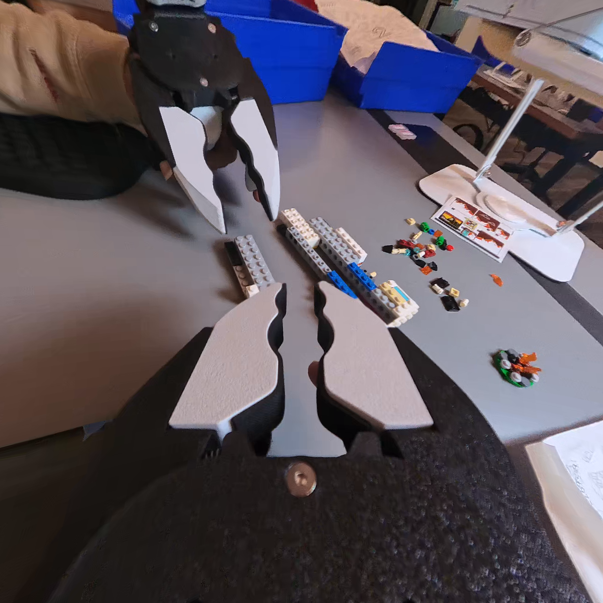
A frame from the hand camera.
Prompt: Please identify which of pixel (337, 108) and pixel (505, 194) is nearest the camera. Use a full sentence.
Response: Measured from the camera, the closer of pixel (337, 108) and pixel (505, 194) is pixel (505, 194).

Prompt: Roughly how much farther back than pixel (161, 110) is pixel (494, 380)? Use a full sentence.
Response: The camera's distance to pixel (494, 380) is greater than its distance to pixel (161, 110) by 30 mm.

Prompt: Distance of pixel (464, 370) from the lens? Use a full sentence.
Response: The picture puts pixel (464, 370) at a depth of 208 mm.

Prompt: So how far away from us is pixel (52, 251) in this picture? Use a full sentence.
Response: The camera depth at pixel (52, 251) is 193 mm.

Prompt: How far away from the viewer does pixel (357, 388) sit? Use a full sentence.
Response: From the lens, pixel (357, 388) is about 72 mm away.

